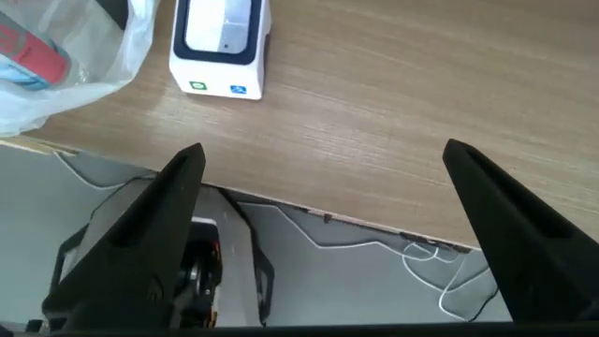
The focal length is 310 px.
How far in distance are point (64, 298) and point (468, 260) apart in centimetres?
125.6

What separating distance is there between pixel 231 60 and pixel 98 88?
14.3 cm

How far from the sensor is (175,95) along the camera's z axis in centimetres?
36.6

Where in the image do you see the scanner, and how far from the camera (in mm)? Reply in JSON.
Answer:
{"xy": [220, 47], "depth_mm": 316}

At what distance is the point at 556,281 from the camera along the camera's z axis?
0.067 m

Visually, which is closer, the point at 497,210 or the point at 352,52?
the point at 497,210

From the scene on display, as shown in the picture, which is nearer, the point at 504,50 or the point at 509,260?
the point at 509,260

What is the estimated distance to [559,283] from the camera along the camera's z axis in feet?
0.219

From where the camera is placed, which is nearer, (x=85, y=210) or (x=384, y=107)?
(x=384, y=107)

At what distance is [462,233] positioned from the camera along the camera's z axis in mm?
363

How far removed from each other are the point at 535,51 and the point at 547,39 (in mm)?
26

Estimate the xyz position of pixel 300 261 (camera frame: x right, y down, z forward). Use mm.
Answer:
(5, 323, 1057)

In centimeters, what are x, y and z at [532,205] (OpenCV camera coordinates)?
(6.4, 1.0, 8.4)

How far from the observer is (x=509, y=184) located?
0.304ft

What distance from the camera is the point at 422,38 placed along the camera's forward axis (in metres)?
0.397

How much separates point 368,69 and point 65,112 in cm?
36.8

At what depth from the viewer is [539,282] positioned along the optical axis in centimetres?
7.3

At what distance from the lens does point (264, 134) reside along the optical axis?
366 millimetres
